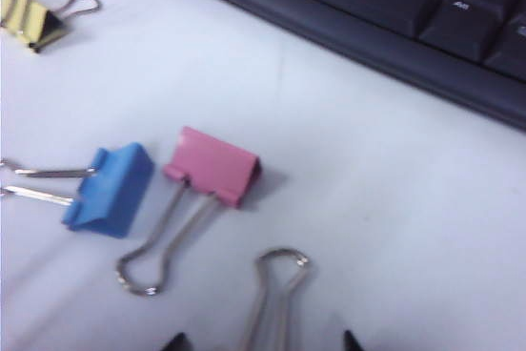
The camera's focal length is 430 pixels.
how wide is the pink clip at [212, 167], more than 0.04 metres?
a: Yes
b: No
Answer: b
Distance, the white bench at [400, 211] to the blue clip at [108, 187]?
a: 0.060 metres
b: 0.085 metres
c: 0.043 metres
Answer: b
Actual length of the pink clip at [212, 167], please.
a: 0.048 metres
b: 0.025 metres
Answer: b
